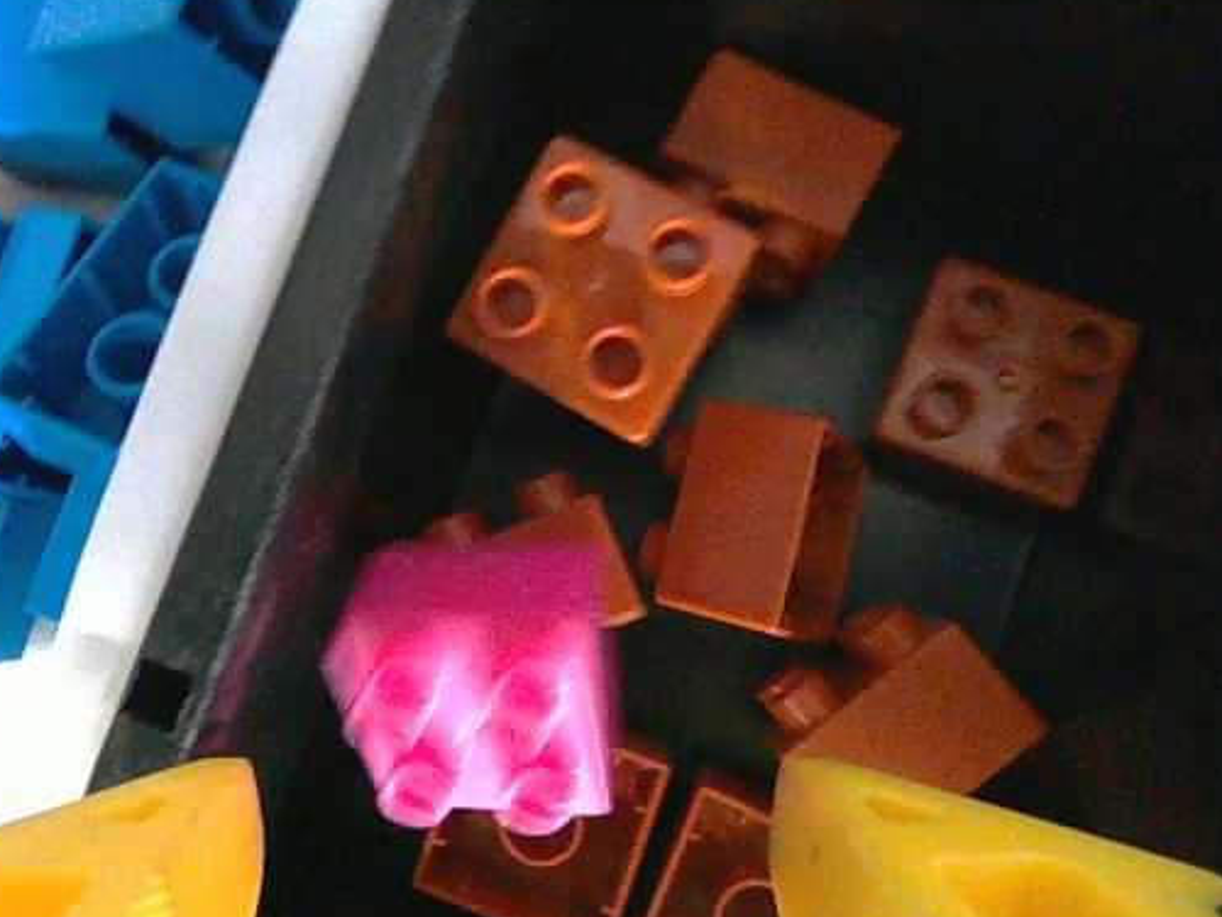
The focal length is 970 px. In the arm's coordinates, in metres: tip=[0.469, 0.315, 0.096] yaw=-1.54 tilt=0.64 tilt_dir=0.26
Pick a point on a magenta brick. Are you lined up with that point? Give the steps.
Magenta brick: pixel (475, 681)
Where the gripper would land if lowered straight down: (549, 769)
Gap right in the picture ≈ -0.009 m
Gap up in the picture ≈ 0.010 m
Picture right, in the arm's axes = (cos(yaw), sin(yaw)) = (cos(-1.54), sin(-1.54)) = (0.031, -1.000)
Picture up, in the arm's axes = (-sin(yaw), cos(yaw)) = (1.000, 0.031)
Move = gap right · picture right + gap up · picture up = -0.009 · (0.031, -1.000) + 0.010 · (1.000, 0.031) = (0.010, 0.009) m
Target = tip + move = (0.469, 0.315) + (0.010, 0.009) = (0.479, 0.324) m
Length of the move = √(0.010² + 0.009²) = 0.013 m
Lined up (within 0.02 m)? 0.013 < 0.02, so yes
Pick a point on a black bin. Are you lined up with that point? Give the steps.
Black bin: pixel (450, 191)
Where the gripper would land if lowered straight down: (549, 769)
Gap right in the picture ≈ -0.011 m
Gap up in the picture ≈ 0.071 m
Picture right, in the arm's axes = (cos(yaw), sin(yaw)) = (cos(-1.54), sin(-1.54)) = (0.031, -1.000)
Picture up, in the arm's axes = (-sin(yaw), cos(yaw)) = (1.000, 0.031)
Move = gap right · picture right + gap up · picture up = -0.011 · (0.031, -1.000) + 0.071 · (1.000, 0.031) = (0.071, 0.013) m
Target = tip + move = (0.469, 0.315) + (0.071, 0.013) = (0.540, 0.328) m
Length of the move = √(0.071² + 0.013²) = 0.072 m
Lined up (within 0.02 m)? 0.072 ≥ 0.02, so no
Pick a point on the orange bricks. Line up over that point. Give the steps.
Orange bricks: pixel (602, 289)
Where the gripper would land if lowered straight down: (549, 769)
Gap right in the picture ≈ 0.007 m
Gap up in the picture ≈ 0.061 m
Picture right, in the arm's axes = (cos(yaw), sin(yaw)) = (cos(-1.54), sin(-1.54)) = (0.031, -1.000)
Picture up, in the arm's axes = (-sin(yaw), cos(yaw)) = (1.000, 0.031)
Move = gap right · picture right + gap up · picture up = 0.007 · (0.031, -1.000) + 0.061 · (1.000, 0.031) = (0.061, -0.005) m
Target = tip + move = (0.469, 0.315) + (0.061, -0.005) = (0.530, 0.310) m
Length of the move = √(0.061² + (-0.005)²) = 0.061 m
Lined up already (within 0.02 m)? 0.061 ≥ 0.02, so no
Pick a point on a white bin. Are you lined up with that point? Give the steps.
White bin: pixel (213, 343)
Where the gripper would land if lowered straight down: (549, 769)
Gap right in the picture ≈ -0.036 m
Gap up in the picture ≈ 0.049 m
Picture right, in the arm's axes = (cos(yaw), sin(yaw)) = (cos(-1.54), sin(-1.54)) = (0.031, -1.000)
Picture up, in the arm's axes = (-sin(yaw), cos(yaw)) = (1.000, 0.031)
Move = gap right · picture right + gap up · picture up = -0.036 · (0.031, -1.000) + 0.049 · (1.000, 0.031) = (0.048, 0.038) m
Target = tip + move = (0.469, 0.315) + (0.048, 0.038) = (0.517, 0.353) m
Length of the move = √(0.048² + 0.038²) = 0.061 m
Lined up (within 0.02 m)? 0.061 ≥ 0.02, so no
